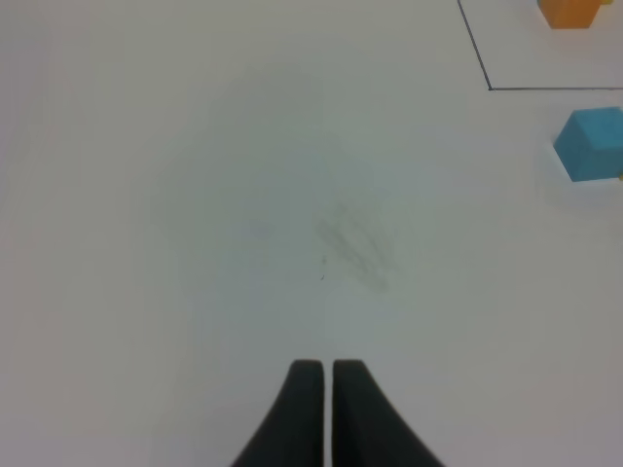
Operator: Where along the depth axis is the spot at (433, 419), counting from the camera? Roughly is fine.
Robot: 34 cm
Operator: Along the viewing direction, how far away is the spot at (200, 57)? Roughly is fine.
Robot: 52 cm
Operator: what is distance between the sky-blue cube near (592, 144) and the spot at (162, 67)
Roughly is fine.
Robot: 35 cm
